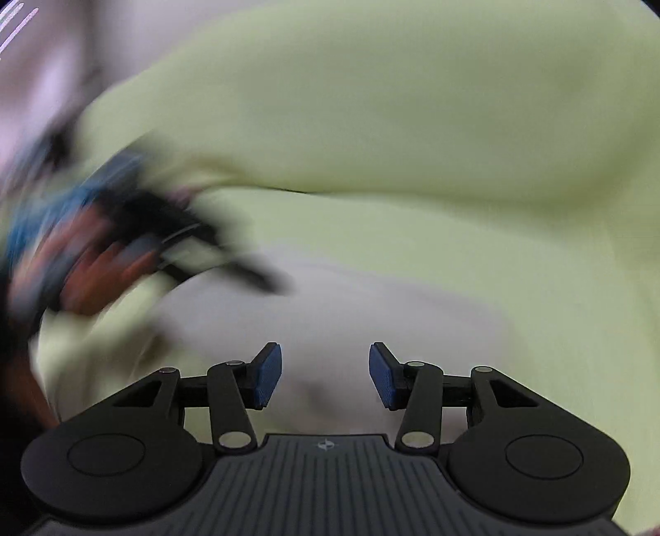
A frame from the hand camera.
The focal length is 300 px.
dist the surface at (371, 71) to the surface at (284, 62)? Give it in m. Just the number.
0.163
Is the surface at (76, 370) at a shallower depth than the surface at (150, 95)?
Yes
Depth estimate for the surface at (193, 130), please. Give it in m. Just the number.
0.609
